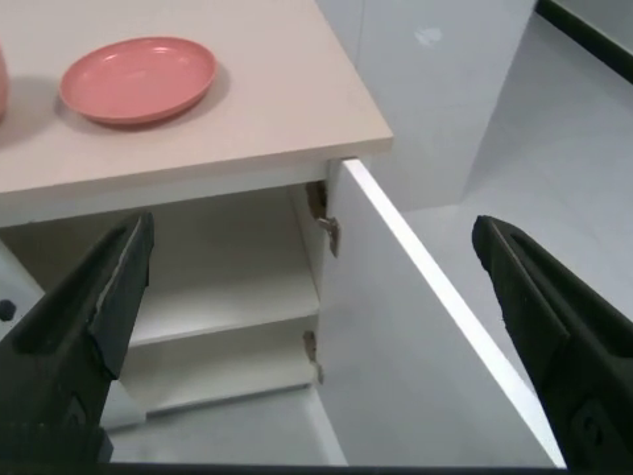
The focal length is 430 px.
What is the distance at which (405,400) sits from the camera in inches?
19.75

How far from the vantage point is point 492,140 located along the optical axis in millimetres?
1773

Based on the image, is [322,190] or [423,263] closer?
[423,263]

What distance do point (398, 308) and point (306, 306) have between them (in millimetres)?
325

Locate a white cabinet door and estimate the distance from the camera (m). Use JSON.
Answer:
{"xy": [431, 345], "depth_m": 0.410}

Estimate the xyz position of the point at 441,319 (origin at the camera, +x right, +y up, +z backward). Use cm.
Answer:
(10.7, -7.1, -38.3)

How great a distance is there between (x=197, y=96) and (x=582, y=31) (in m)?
2.400

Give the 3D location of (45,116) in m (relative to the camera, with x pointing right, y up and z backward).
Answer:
(-0.298, 0.133, -0.454)

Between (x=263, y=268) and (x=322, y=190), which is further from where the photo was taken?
(x=263, y=268)

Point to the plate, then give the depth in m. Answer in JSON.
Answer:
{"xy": [139, 79], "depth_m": 0.511}

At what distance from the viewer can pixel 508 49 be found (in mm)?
1142

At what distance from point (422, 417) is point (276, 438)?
614mm

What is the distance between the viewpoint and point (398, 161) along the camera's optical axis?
1.368 m

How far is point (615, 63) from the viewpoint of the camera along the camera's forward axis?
2.084 meters

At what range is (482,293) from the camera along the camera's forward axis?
4.438ft

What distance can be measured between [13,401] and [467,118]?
4.533 ft

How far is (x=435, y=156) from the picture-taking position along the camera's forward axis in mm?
1396

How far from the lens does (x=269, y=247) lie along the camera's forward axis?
2.711 ft

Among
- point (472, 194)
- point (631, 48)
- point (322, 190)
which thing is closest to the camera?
point (322, 190)
